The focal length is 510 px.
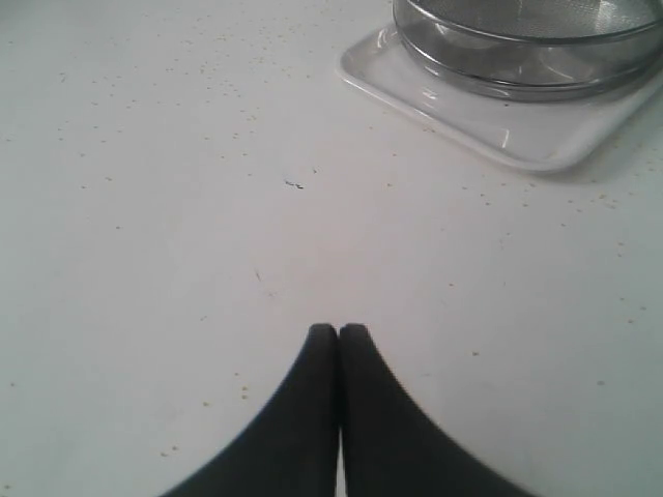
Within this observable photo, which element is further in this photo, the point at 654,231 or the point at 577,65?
the point at 577,65

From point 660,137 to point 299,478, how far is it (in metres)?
0.327

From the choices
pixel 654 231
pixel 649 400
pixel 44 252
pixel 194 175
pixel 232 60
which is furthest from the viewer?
pixel 232 60

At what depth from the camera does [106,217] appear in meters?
0.307

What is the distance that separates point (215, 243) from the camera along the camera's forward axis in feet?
0.928

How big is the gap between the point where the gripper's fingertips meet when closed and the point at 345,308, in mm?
125

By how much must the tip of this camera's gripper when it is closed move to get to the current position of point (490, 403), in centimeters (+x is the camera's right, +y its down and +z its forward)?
(6.3, 3.9, 8.6)

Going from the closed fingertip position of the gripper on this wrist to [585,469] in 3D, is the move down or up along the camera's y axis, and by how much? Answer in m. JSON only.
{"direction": "down", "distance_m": 0.056}

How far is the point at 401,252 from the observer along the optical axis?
26.5 centimetres

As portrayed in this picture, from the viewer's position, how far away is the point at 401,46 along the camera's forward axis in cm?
39.3

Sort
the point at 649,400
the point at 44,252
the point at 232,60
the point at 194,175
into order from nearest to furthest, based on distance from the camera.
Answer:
1. the point at 649,400
2. the point at 44,252
3. the point at 194,175
4. the point at 232,60

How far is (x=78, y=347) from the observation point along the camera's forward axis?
0.805ft

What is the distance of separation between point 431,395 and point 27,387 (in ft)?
0.591

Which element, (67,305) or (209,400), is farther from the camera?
(67,305)

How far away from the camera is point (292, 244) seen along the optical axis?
10.88 inches

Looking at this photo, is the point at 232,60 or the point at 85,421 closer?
the point at 85,421

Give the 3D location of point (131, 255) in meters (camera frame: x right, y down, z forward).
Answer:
(-0.110, 0.016, 0.284)

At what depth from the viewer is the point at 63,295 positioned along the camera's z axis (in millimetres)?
269

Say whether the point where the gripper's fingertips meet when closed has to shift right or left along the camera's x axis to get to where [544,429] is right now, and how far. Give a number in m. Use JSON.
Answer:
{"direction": "right", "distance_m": 0.080}

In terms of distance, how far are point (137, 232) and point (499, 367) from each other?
207 mm

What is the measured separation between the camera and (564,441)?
0.193m

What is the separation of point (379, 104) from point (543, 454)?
24.4cm

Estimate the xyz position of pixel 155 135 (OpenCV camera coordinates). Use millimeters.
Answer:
(-123, -64, 362)

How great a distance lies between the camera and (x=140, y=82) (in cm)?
41.3

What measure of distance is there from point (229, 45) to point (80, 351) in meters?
0.291

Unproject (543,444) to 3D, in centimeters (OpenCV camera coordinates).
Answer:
(8.0, 8.2, 19.3)

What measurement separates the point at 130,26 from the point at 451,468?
1.686ft
